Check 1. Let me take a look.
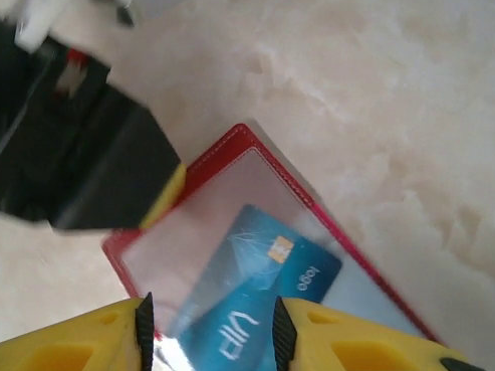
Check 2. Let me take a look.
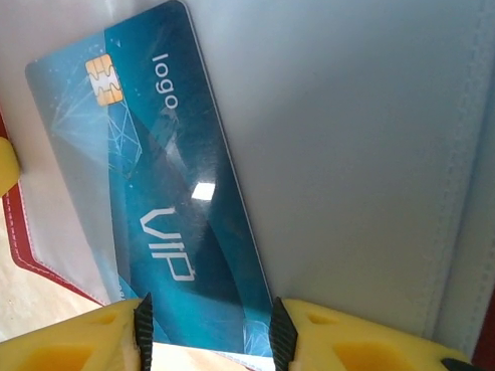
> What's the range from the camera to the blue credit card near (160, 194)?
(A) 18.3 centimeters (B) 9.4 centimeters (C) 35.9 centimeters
(B)
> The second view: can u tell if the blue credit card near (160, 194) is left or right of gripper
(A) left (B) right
(A)
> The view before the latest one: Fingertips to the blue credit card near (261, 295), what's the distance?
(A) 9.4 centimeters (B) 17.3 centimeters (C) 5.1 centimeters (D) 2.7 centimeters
(A)
